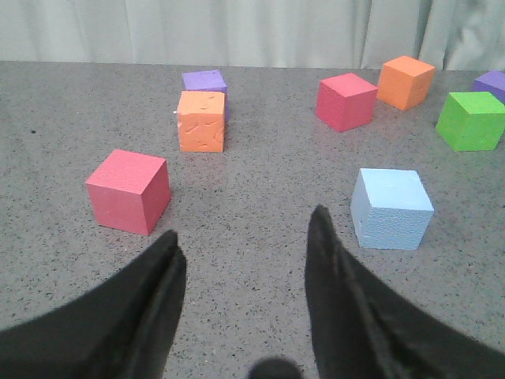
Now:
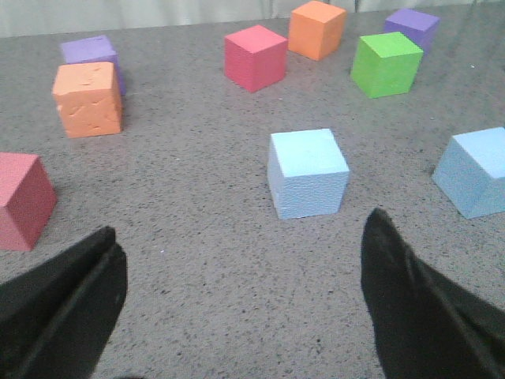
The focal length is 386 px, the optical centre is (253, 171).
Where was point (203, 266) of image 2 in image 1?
[289, 274]
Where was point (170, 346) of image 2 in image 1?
[258, 334]
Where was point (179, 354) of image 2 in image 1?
[266, 342]
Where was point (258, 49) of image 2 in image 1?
[350, 94]
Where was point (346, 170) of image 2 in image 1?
[431, 209]
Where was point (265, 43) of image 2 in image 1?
[357, 89]
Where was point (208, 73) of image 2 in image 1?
[300, 110]
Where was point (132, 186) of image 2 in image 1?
[230, 198]
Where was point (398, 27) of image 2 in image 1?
[487, 87]
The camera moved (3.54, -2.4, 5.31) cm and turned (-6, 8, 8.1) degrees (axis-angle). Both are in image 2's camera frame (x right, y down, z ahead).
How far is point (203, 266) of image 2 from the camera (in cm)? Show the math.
Match in image 1: (289, 274)
Lens distortion: small
Without the rotation = (289, 274) rotated by (6, -8, -8.1) degrees = (246, 229)
Disparity in x = 246 - 203 = 43 px
Pixels from centre = 246 - 253 = -7 px
Depth = (focal length * move right - pixels from centre * move ahead) / disparity = (386 * 3.54 - (-7) * 5.31) / 43 = (1366.44 - (-37.17)) / 43 = 1403.61 / 43 = 32.6 cm
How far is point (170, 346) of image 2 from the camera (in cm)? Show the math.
Match in image 1: (258, 334)
Lens distortion: small
Without the rotation = (258, 334) rotated by (6, -8, -8.1) degrees = (224, 290)
Disparity in y = 290 - 346 = -56 px
Pixels from centre = 290 - 171 = 119 px
Depth = (focal length * move down - pixels from centre * move ahead) / disparity = (386 * (-2.4) - 119 * 5.31) / (-56) = (-926.4 - 631.89) / (-56) = -1558.29 / (-56) = 27.8 cm
